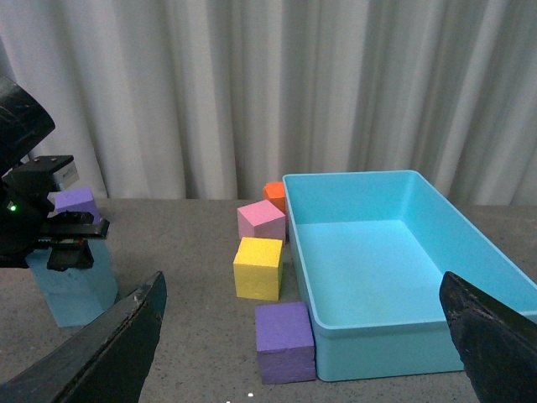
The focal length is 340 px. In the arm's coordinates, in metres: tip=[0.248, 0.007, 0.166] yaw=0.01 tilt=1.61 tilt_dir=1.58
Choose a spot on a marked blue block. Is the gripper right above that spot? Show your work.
Marked blue block: at (77, 294)
Going straight down, the gripper lands: below the image
Error right in the image ≈ -0.245 m
Error up in the image ≈ 0.224 m
Image right, in the arm's axes = (cos(yaw), sin(yaw)) = (cos(0.01), sin(0.01)) = (1.000, 0.010)
Image up, in the arm's axes = (-sin(yaw), cos(yaw)) = (-0.010, 1.000)
Move = error right · image right + error up · image up = -0.245 · (1.000, 0.010) + 0.224 · (-0.010, 1.000) = (-0.247, 0.222) m
Goal = tip + move = (0.248, 0.007) + (-0.247, 0.222) = (0.001, 0.229) m
Length of the move = √((-0.247)² + 0.222²) = 0.332 m
Lined up (within 0.02 m)? 0.332 ≥ 0.02, so no
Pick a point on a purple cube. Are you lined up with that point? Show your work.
Purple cube: at (284, 337)
Going straight down, the gripper lands: below the image
Error right in the image ≈ 0.002 m
Error up in the image ≈ 0.160 m
Image right, in the arm's axes = (cos(yaw), sin(yaw)) = (cos(0.01), sin(0.01)) = (1.000, 0.010)
Image up, in the arm's axes = (-sin(yaw), cos(yaw)) = (-0.010, 1.000)
Move = error right · image right + error up · image up = 0.002 · (1.000, 0.010) + 0.160 · (-0.010, 1.000) = (0.000, 0.160) m
Goal = tip + move = (0.248, 0.007) + (0.000, 0.160) = (0.248, 0.167) m
Length of the move = √(0.000² + 0.160²) = 0.160 m
Lined up (within 0.02 m)? 0.160 ≥ 0.02, so no
